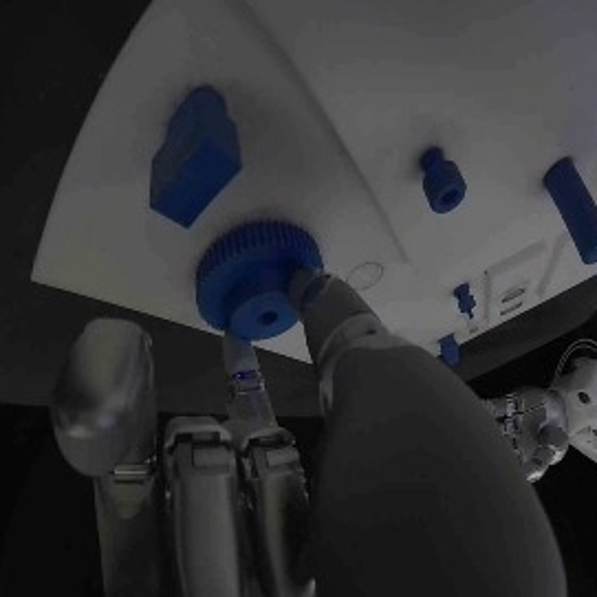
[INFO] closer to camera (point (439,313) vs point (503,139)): Point (503,139)
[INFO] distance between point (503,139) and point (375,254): 8.0 centimetres
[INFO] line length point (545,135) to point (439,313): 17.6 centimetres
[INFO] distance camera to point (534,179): 10.7 centimetres
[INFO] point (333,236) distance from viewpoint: 13.9 centimetres
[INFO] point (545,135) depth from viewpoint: 8.8 centimetres
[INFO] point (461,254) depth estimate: 14.6 centimetres
